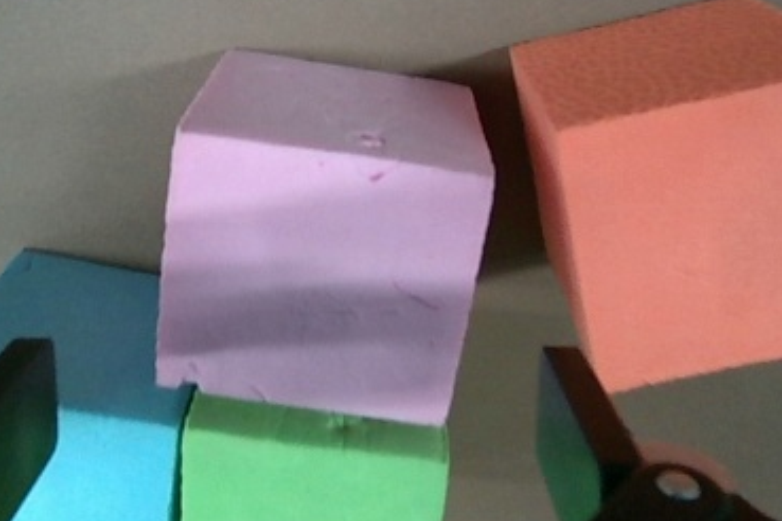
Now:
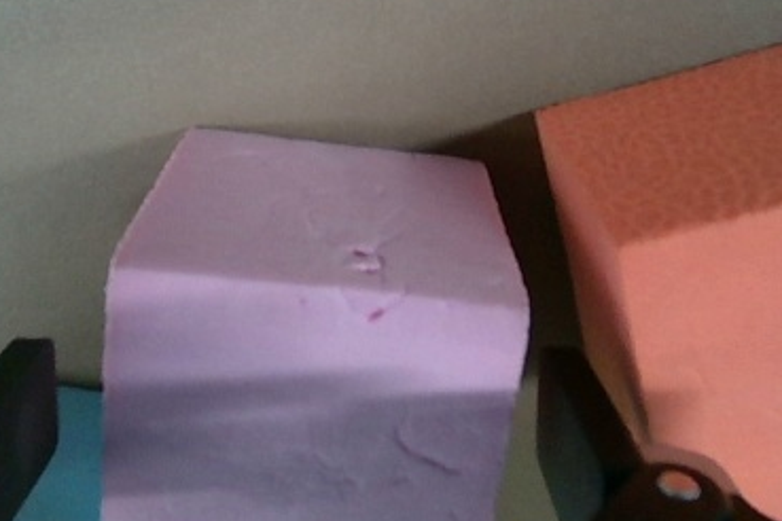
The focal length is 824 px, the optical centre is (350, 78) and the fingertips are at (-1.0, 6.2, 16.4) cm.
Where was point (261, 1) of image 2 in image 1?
out of view
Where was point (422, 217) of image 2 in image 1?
[417, 117]
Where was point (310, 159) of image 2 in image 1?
[329, 75]
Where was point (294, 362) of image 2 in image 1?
[313, 212]
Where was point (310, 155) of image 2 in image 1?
[329, 73]
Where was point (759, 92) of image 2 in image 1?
[686, 32]
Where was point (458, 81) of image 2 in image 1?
[450, 19]
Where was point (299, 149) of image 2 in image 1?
[320, 68]
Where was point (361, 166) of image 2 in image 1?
[370, 82]
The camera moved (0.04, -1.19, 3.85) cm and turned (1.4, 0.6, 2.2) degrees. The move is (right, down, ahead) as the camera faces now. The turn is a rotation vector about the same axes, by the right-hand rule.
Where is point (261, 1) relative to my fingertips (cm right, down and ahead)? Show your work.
Same point in image 1: out of view, so can't triangulate
Estimated depth ≈ 16.9 cm
Right of the camera = (x − centre x) × depth ÷ focal length = (261 − 350) × 16.9 ÷ 824 = -1.8 cm
Down from the camera = (y − centre y) × depth ÷ focal length = (1 − 78) × 16.9 ÷ 824 = -1.6 cm
From the fingertips = (right, down, depth) − fingertips = (-1.8, -1.6, 16.9) − (-1.0, 6.2, 16.4) = (-0.8, -7.8, 0.5) cm
Would closing now pinch that exact spot? no
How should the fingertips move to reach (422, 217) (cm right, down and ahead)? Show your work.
Same point in image 1: (417, 117)
Lens distortion: small
With the camera's turn undone = (417, 117) rotated by (-1.4, -0.6, -2.2) degrees = (410, 135)
Disparity in y = 135 − 217 = -82 px
Pixels from centre = 135 − 78 = 57 px
Depth = (focal length × move down − pixels from centre × move ahead) ÷ disparity = (824 × (-1.19) − 57 × 3.85) ÷ (-82) = (-980.56 − 219.45) ÷ (-82) = -1200.01 ÷ (-82) = 14.6 cm
Right of the camera = (x − centre x) × depth ÷ focal length = (422 − 350) × 14.6 ÷ 824 = 1.3 cm
Down from the camera = (y − centre y) × depth ÷ focal length = (217 − 78) × 14.6 ÷ 824 = 2.5 cm
From the fingertips = (right, down, depth) − fingertips = (1.3, 2.5, 14.6) − (-1.0, 6.2, 16.4) = (2.3, -3.7, -1.8) cm
Would closing now pinch that exact spot? no
